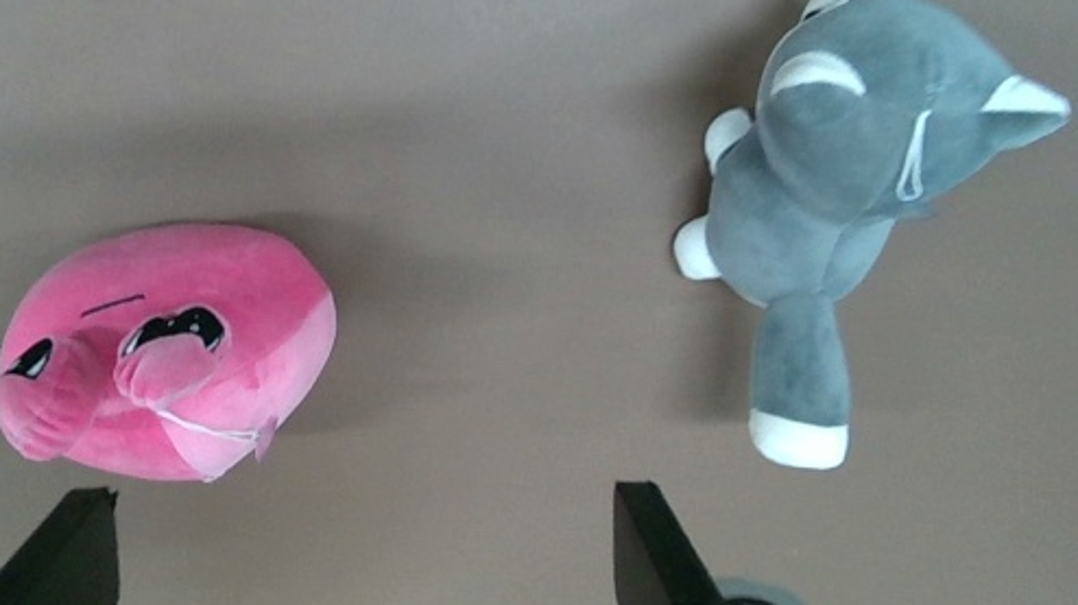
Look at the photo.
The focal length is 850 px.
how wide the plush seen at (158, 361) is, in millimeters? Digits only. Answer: 165
